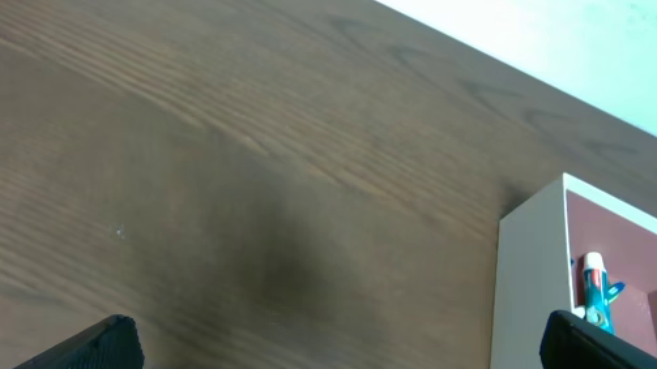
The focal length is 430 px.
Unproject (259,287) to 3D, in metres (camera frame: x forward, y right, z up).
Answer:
(0.325, -0.053, -0.079)

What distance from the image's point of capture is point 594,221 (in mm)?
399

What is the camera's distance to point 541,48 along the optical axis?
603 mm

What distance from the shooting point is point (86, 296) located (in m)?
0.28

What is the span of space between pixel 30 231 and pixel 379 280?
265 millimetres

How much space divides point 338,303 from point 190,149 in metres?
0.18

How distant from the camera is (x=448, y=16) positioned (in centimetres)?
60.6

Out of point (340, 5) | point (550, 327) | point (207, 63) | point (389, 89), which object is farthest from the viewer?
point (340, 5)

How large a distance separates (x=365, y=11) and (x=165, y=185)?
1.283 ft

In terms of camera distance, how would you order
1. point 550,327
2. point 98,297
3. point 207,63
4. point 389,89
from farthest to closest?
point 389,89 → point 207,63 → point 98,297 → point 550,327

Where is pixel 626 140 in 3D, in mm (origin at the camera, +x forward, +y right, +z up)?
(628, 447, 67)

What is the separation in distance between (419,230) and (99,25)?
0.38m

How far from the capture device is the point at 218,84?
42.8 centimetres

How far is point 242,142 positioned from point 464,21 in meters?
0.40

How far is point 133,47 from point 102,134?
11.5cm

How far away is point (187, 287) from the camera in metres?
0.31

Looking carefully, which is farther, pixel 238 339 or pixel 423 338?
pixel 423 338

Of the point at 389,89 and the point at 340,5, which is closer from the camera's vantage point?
the point at 389,89

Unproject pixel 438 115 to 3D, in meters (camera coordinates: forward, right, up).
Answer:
(0.514, 0.133, 0.084)

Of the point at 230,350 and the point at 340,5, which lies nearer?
the point at 230,350

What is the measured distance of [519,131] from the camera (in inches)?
21.71

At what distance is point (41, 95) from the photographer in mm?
357

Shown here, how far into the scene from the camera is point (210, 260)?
32.4 centimetres
